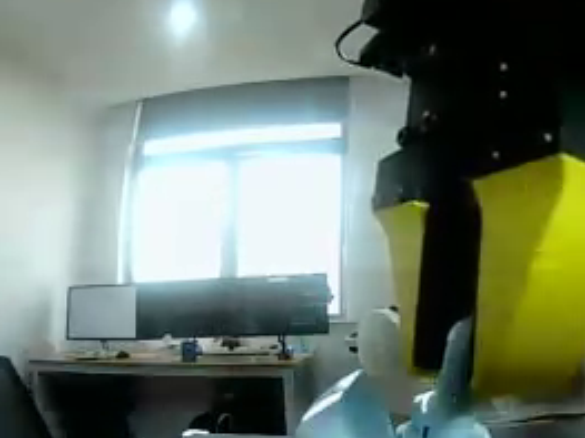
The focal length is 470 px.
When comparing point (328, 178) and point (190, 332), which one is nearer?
point (190, 332)

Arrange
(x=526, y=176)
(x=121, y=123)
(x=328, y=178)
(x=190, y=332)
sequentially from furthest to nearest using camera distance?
(x=121, y=123) > (x=328, y=178) > (x=190, y=332) > (x=526, y=176)

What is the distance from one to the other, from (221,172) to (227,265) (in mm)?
620

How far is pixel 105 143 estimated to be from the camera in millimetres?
3240

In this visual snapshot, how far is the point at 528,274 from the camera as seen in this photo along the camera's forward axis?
0.057 metres

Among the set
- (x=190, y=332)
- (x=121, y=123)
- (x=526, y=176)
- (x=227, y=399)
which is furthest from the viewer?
(x=121, y=123)

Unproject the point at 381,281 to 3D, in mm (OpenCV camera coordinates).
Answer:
(516, 362, 2669)

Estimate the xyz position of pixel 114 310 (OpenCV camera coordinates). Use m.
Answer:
(-1.078, 0.470, 2.608)

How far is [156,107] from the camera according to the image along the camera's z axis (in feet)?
10.674

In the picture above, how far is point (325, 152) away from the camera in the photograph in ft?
9.788

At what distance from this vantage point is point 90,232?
3.086 m

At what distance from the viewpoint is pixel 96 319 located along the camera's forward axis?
102.96 inches

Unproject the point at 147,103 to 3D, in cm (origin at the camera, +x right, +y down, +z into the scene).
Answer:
(-109.7, -86.3, 328.0)

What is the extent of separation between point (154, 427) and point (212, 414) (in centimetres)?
105.6

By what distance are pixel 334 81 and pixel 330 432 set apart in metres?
3.083

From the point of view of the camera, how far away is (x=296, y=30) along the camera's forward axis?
2.565 m

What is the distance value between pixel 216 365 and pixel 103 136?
204.2 cm

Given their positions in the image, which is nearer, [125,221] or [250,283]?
[250,283]

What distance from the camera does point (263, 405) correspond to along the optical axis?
6.867 feet

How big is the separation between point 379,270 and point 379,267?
13mm

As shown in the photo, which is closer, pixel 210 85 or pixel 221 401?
pixel 221 401

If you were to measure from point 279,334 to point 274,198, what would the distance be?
0.929 meters

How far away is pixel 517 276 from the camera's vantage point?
5.9 centimetres
